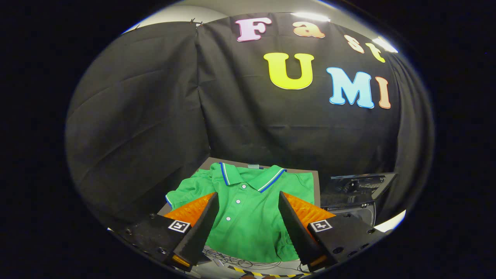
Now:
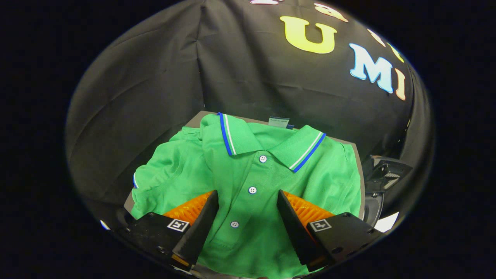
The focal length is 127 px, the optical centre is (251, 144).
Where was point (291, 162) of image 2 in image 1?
[259, 187]
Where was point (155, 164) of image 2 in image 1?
[183, 190]
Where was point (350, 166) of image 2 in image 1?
[305, 187]
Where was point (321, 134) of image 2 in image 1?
[281, 169]
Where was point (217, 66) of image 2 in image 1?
[218, 113]
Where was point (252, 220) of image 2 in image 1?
[237, 217]
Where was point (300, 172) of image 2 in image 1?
[265, 192]
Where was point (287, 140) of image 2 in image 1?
[259, 175]
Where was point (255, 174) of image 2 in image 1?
[239, 194]
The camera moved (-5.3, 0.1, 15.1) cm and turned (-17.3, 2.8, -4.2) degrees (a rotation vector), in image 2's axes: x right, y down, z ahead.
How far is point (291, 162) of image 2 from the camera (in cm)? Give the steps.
Same point in image 1: (259, 187)
Lens distortion: too large to triangulate
Depth by eye ≈ 16.2 cm
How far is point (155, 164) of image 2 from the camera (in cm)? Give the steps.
Same point in image 1: (183, 190)
Lens distortion: too large to triangulate
Depth by eye ≈ 16.2 cm
